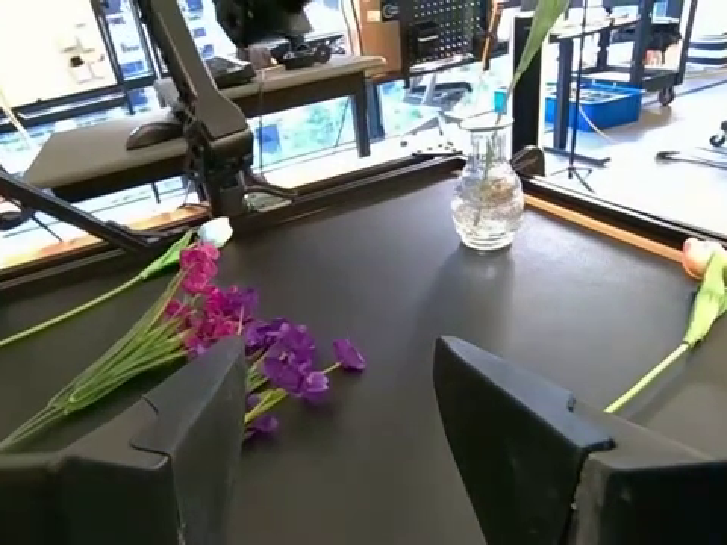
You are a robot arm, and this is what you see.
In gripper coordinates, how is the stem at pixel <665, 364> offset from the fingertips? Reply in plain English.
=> The stem at pixel <665, 364> is 23.8 cm to the right, 12.1 cm down and 19.7 cm forward.
